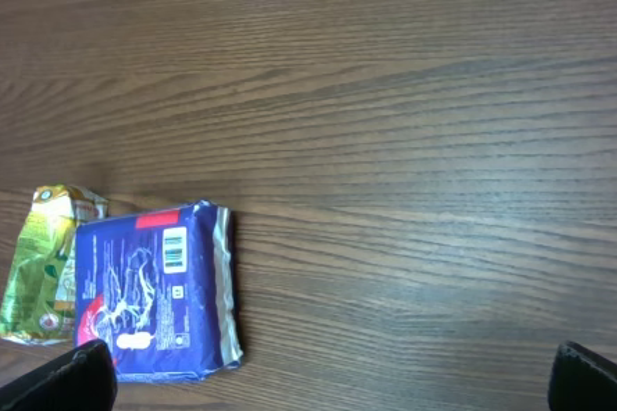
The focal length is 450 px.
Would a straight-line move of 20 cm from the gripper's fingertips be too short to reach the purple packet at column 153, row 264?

Yes

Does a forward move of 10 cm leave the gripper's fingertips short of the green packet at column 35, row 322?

Yes

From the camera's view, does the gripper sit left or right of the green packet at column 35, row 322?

right

